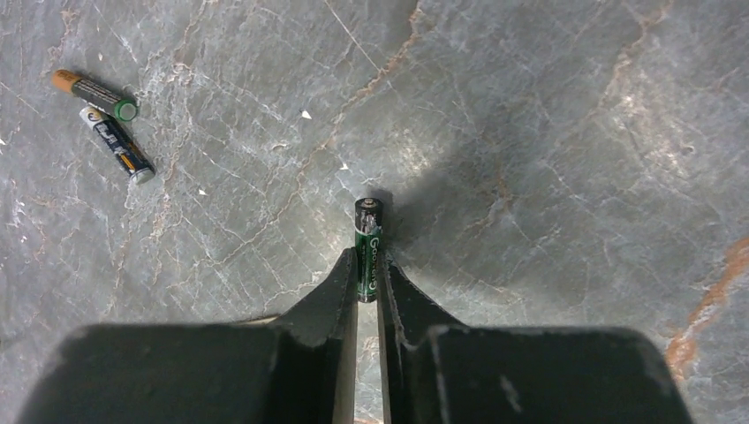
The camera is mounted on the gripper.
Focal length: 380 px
end effector lateral offset to the small cylinder located at (117, 106): left by 4.4 inches
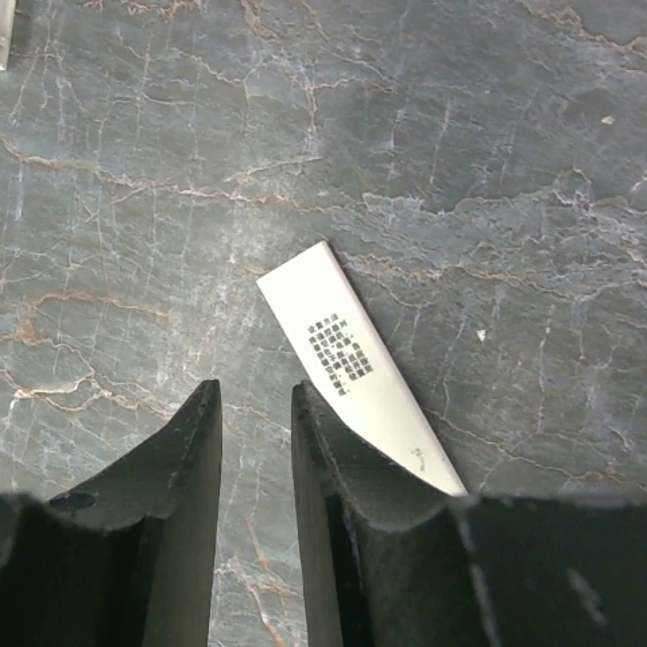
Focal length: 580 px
end effector lateral offset to the narrow white bar located at (310, 297): right by 0.7 inches
